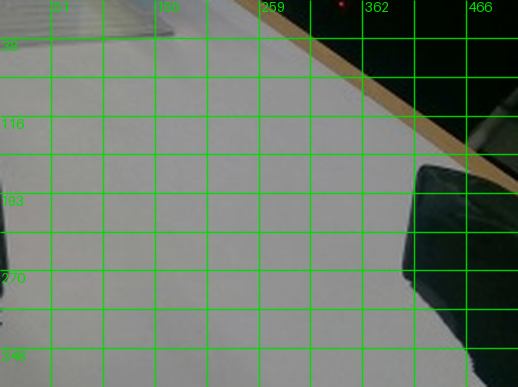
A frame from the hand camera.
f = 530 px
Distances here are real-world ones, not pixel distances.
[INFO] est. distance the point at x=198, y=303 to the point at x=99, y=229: 5.5 cm
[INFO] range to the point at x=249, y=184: 30.6 cm
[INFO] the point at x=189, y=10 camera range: 45.4 cm
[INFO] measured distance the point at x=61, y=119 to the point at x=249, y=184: 11.2 cm
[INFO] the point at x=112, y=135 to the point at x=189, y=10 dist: 21.7 cm
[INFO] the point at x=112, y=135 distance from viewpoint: 28.1 cm
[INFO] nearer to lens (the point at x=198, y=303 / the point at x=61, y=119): the point at x=198, y=303
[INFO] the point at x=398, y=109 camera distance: 53.5 cm
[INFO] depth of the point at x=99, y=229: 23.0 cm
